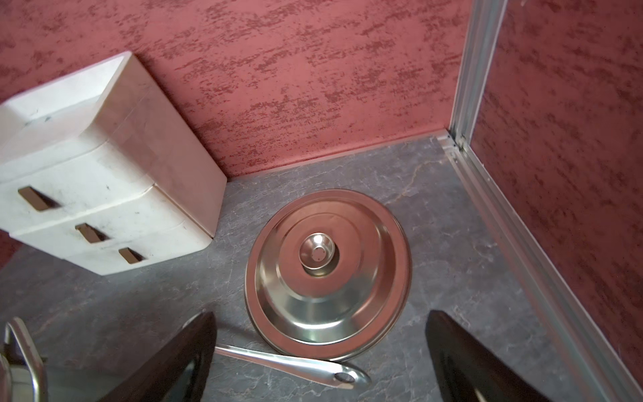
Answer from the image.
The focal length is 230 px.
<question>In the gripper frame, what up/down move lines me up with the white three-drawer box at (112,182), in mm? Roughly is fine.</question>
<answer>The gripper should go 34 mm down.</answer>
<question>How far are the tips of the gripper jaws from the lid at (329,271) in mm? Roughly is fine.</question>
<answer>About 239 mm straight-line.</answer>
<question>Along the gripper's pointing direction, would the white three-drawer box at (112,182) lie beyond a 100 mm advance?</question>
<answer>Yes.</answer>
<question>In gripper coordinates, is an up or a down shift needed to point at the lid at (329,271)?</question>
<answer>Move down.</answer>
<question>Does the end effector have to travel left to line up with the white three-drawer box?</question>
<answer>Yes.</answer>
